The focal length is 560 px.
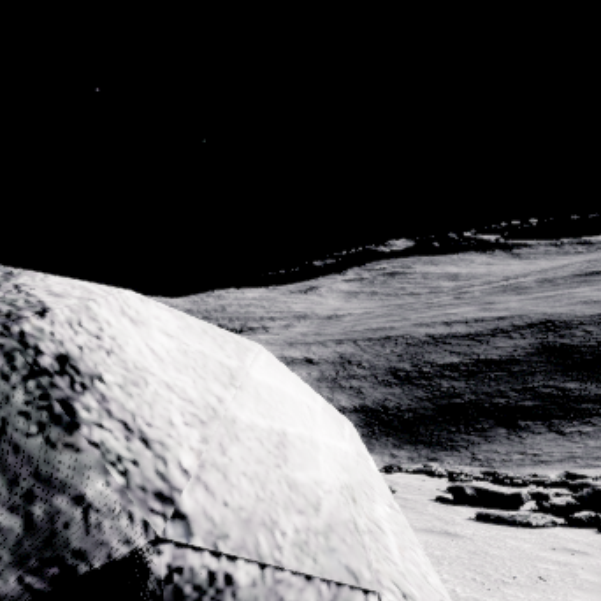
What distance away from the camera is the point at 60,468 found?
1541 mm

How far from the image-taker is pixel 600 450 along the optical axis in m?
50.6

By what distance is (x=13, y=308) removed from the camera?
2021 mm

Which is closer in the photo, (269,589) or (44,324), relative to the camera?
(269,589)

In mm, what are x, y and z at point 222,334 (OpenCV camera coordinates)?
(-381, 172, 2648)

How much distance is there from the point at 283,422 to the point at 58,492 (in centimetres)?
103

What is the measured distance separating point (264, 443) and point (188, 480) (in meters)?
0.44

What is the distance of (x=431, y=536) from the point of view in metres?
6.76

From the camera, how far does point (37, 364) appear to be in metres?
1.78

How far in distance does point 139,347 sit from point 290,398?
28.3 inches

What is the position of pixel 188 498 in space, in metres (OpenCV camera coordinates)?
(-0.35, 0.62, 1.67)

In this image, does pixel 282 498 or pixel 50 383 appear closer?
pixel 50 383

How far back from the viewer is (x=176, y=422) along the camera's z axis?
195 centimetres

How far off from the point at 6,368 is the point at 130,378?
45 cm

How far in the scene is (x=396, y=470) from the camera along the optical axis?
2438 centimetres

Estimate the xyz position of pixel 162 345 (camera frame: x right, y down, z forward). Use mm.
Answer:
(-593, 196, 2329)

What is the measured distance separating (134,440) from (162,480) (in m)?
0.18

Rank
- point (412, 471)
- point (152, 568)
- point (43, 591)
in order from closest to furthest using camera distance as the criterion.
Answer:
point (43, 591), point (152, 568), point (412, 471)

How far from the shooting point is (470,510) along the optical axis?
9323mm

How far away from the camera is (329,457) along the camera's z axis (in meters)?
2.34

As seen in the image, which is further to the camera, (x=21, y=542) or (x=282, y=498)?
(x=282, y=498)

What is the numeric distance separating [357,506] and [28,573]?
1.27 metres

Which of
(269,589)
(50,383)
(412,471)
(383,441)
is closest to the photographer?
(269,589)
